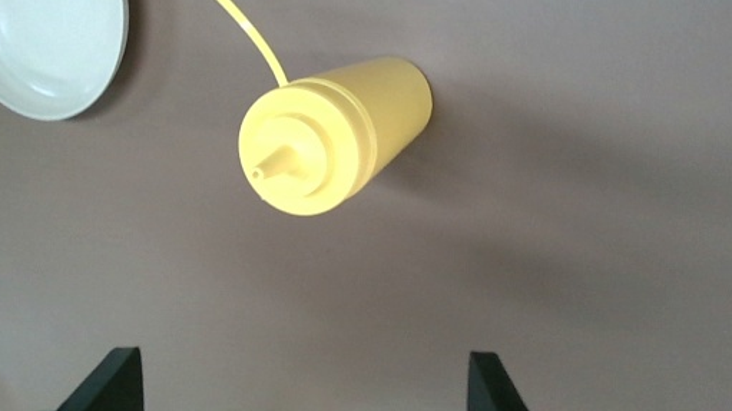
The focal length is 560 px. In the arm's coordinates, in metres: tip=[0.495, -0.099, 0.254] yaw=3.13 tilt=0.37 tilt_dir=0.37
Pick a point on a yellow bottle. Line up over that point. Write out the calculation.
Yellow bottle: at (328, 138)
Where the gripper would land: (448, 158)
Error right in the picture ≈ -0.029 m
Error up in the picture ≈ 0.047 m
Picture right, in the arm's axes = (cos(yaw), sin(yaw)) = (cos(3.13), sin(3.13)) = (-1.000, 0.012)
Picture up, in the arm's axes = (-sin(yaw), cos(yaw)) = (-0.012, -1.000)
Move = error right × picture right + error up × picture up = -0.029 × (-1.000, 0.012) + 0.047 × (-0.012, -1.000) = (0.028, -0.047) m
Goal = tip + move = (0.495, -0.099) + (0.028, -0.047) = (0.523, -0.146) m
Distance to move = √(0.028² + (-0.047)²) = 0.055 m
Lined up to begin with (within 0.02 m)? 0.055 ≥ 0.02, so no
